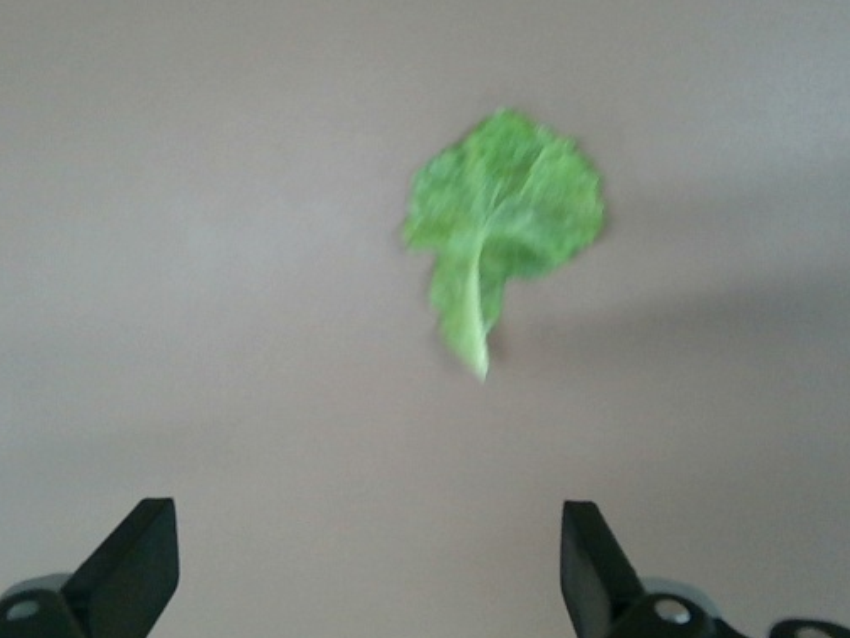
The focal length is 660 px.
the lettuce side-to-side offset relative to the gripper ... right by 7 cm
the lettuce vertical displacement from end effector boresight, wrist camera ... up by 9 cm
